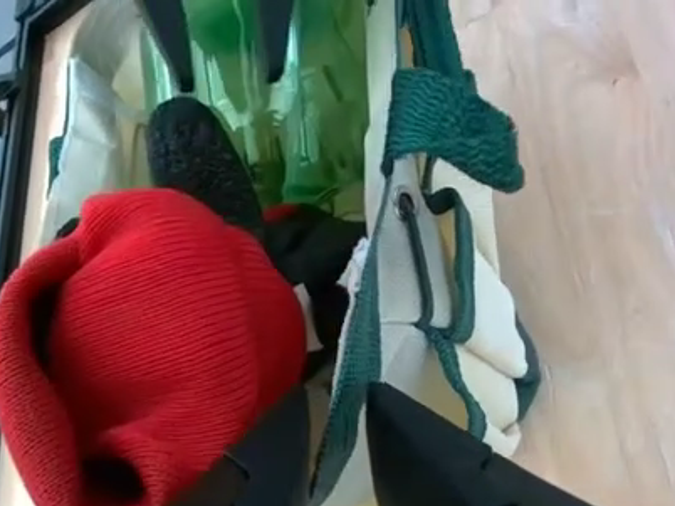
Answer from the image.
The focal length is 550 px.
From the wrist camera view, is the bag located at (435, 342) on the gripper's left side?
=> no
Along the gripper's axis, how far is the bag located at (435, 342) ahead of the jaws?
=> 1.0 inches
